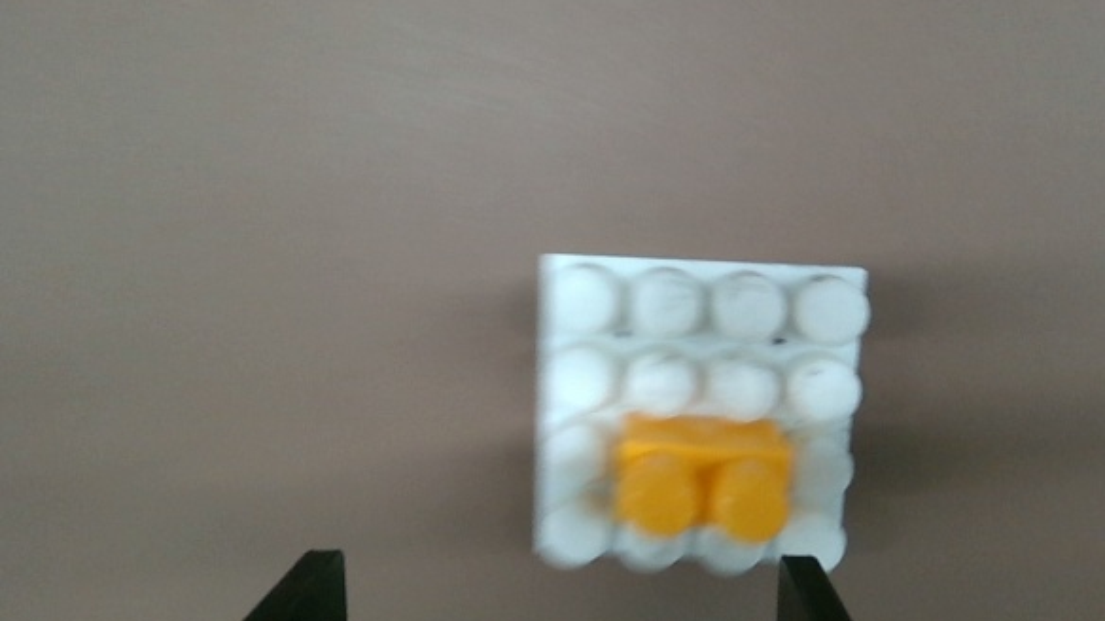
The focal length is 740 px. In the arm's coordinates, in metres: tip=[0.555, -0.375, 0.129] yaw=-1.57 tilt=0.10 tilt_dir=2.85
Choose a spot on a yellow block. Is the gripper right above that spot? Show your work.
Yellow block: pixel (701, 472)
Going straight down, the gripper lands at: (594, 389)
Gap right in the image ~ 0.040 m
Gap up in the image ~ -0.023 m
Image right, in the arm's axes = (cos(yaw), sin(yaw)) = (cos(-1.57), sin(-1.57)) = (0.001, -1.000)
Image up, in the arm's axes = (-sin(yaw), cos(yaw)) = (1.000, 0.001)
Move = gap right * image right + gap up * image up = 0.040 * (0.001, -1.000) + (-0.023) * (1.000, 0.001) = (-0.023, -0.040) m
Target = tip + move = (0.555, -0.375) + (-0.023, -0.040) = (0.532, -0.415) m
Distance to move = sqrt((-0.023)**2 + (-0.040)**2) = 0.046 m
Lined up (within 0.02 m)? 0.046 >= 0.02, so no
